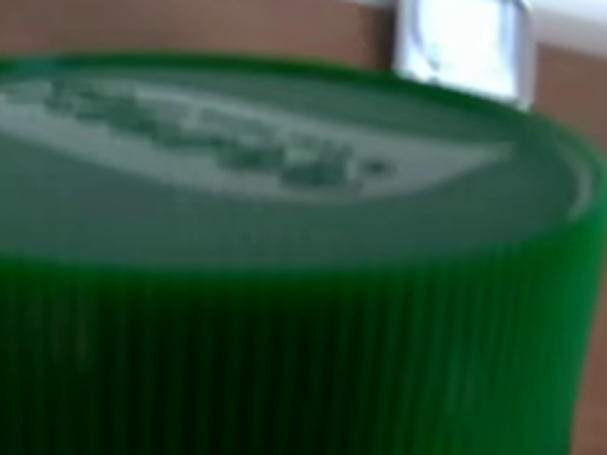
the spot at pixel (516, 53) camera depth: 59.8 cm
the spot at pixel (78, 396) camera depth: 5.4 cm
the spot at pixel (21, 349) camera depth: 5.3 cm
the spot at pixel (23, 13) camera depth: 55.7 cm
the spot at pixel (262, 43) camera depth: 61.6 cm
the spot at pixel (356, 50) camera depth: 64.2 cm
